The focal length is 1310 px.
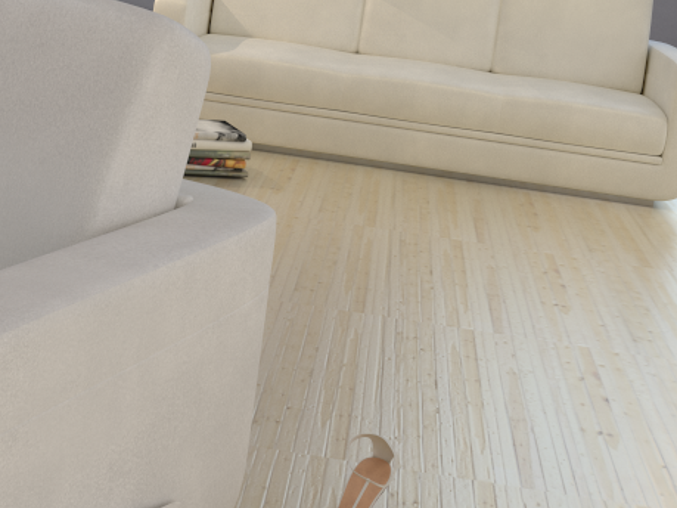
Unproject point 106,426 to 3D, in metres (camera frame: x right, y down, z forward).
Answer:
(-0.27, 0.20, 1.52)

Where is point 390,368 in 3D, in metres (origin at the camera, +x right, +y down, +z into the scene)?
(0.12, 0.26, 3.00)

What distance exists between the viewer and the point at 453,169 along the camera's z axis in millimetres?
5103

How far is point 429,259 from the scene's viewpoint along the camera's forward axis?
13.0ft

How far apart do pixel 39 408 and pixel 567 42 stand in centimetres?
444

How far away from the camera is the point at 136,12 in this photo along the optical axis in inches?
69.1

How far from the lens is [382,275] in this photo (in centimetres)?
371

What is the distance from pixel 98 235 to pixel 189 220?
5.2 inches

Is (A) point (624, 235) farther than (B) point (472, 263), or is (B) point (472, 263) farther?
(A) point (624, 235)

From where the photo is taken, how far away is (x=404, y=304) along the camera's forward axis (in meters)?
3.48

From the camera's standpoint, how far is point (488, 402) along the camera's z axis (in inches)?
114

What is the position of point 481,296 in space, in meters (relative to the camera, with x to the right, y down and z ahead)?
(0.40, 0.12, 3.65)

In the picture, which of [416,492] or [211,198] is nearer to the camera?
[211,198]

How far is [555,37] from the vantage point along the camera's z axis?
550 centimetres

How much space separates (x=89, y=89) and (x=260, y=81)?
132 inches

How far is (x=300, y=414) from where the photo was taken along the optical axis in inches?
105

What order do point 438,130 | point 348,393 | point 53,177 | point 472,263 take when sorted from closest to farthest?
point 53,177 → point 348,393 → point 472,263 → point 438,130

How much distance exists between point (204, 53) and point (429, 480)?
101cm

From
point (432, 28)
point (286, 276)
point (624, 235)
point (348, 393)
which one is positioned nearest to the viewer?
point (348, 393)

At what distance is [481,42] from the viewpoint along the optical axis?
552 centimetres

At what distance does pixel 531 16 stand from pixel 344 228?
1.81 m

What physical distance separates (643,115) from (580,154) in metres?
0.28

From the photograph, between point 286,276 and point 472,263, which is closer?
point 286,276
